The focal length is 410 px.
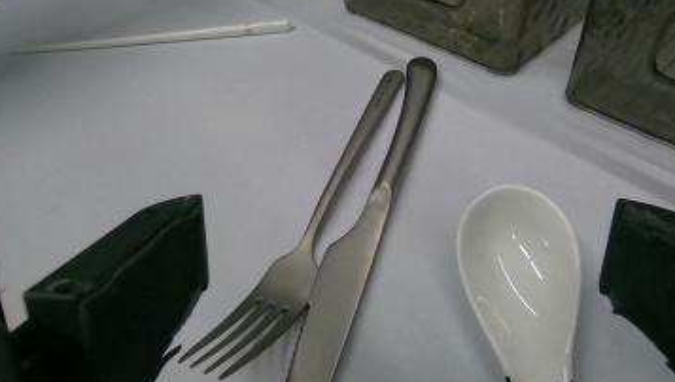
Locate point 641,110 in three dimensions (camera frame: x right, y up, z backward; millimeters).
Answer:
(138, 36, -177)

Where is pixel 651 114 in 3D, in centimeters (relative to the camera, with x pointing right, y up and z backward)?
(14.1, 3.4, -17.4)

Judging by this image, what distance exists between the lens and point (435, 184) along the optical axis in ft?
0.612

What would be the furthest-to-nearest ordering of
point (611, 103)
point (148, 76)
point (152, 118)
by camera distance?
point (148, 76)
point (152, 118)
point (611, 103)

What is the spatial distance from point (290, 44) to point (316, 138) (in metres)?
0.106

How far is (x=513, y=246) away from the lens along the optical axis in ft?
0.481

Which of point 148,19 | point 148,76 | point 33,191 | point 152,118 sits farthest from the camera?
point 148,19

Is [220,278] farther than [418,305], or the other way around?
[220,278]

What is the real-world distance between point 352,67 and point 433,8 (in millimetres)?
60

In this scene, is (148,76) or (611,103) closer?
(611,103)

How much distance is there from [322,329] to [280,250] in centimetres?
4.2

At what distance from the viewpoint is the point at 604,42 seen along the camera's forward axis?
17.3 cm

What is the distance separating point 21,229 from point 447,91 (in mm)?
236

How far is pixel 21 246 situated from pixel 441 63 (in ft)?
0.804

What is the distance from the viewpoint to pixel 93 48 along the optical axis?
34.5 centimetres

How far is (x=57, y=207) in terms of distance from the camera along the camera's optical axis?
226 mm

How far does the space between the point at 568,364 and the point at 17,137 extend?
13.03 inches

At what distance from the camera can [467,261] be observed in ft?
0.485

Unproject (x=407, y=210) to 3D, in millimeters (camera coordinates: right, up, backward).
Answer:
(31, -9, -180)

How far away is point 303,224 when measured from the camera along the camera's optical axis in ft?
0.612

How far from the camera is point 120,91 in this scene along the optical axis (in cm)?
29.3

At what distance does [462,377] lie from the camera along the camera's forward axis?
0.436 ft
